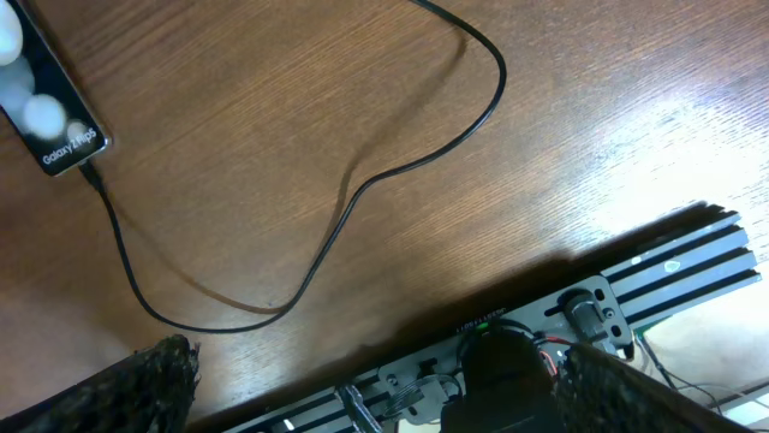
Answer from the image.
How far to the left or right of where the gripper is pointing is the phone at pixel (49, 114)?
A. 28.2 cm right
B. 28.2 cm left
B. 28.2 cm left
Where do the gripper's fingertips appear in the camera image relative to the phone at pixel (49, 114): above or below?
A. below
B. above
A. below
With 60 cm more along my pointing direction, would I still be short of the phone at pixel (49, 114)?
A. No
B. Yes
A. No
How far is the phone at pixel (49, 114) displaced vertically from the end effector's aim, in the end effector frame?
1.3 cm up
